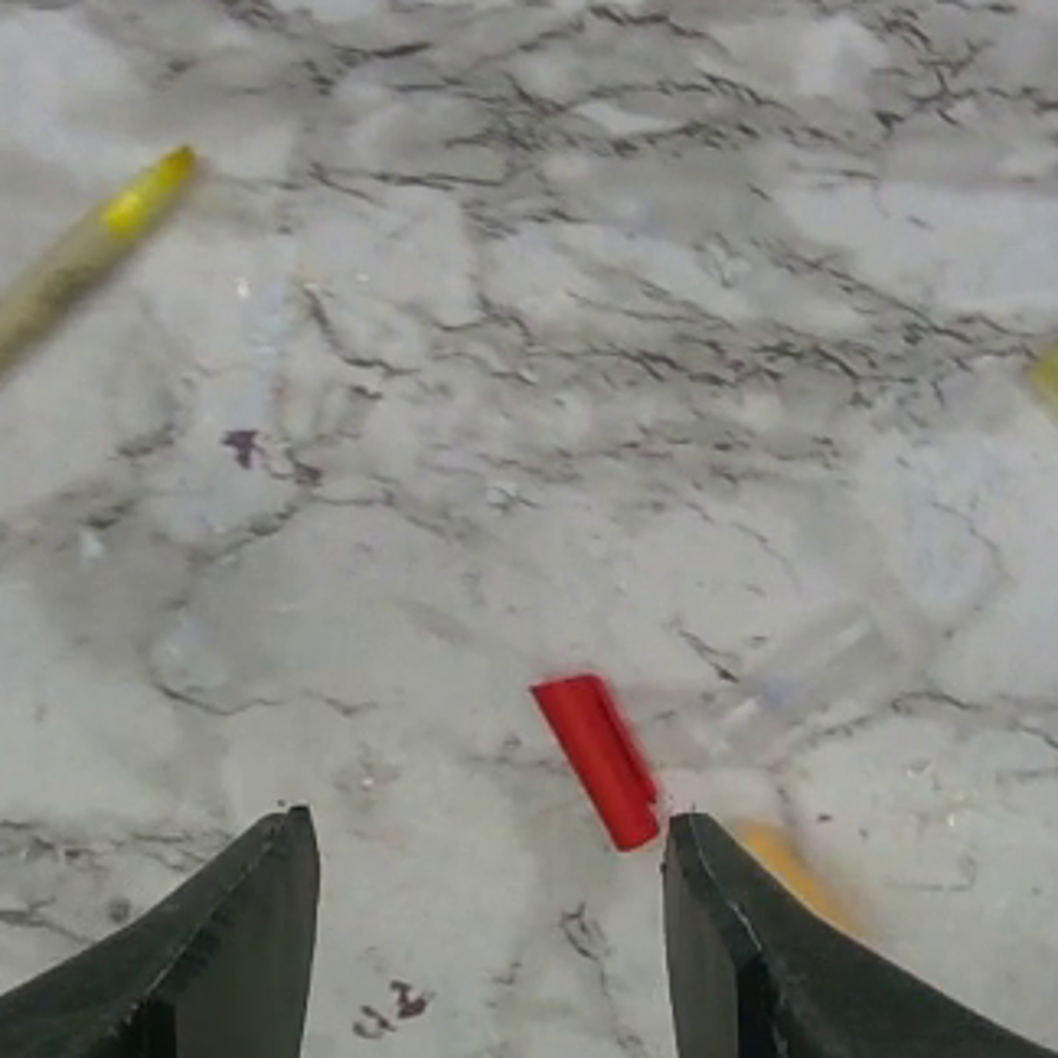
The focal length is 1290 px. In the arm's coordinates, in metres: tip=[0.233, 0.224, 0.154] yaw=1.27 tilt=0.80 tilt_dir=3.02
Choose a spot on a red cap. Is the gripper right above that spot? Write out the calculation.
Red cap: pixel (579, 710)
Spot straight below the gripper: (626, 714)
Gap right in the image ≈ -0.010 m
Gap up in the image ≈ 0.001 m
Image right, in the arm's axes = (cos(yaw), sin(yaw)) = (cos(1.27), sin(1.27)) = (0.296, 0.955)
Image up, in the arm's axes = (-sin(yaw), cos(yaw)) = (-0.955, 0.296)
Move = gap right · image right + gap up · image up = -0.010 · (0.296, 0.955) + 0.001 · (-0.955, 0.296) = (-0.004, -0.009) m
New position = tip + move = (0.233, 0.224) + (-0.004, -0.009) = (0.229, 0.215) m
Length of the move = √((-0.004)² + (-0.009)²) = 0.010 m
Lined up (within 0.02 m)? 0.010 < 0.02, so yes
